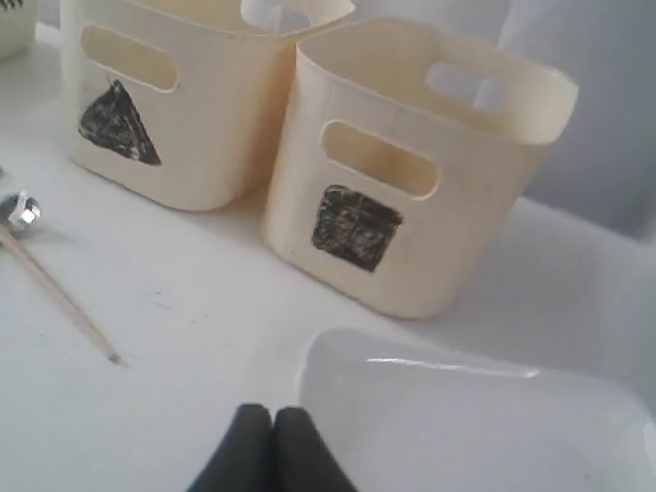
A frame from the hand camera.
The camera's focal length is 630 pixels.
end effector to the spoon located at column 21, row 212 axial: 31.6 cm
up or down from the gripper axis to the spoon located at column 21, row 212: Down
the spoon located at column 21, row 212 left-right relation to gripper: Left
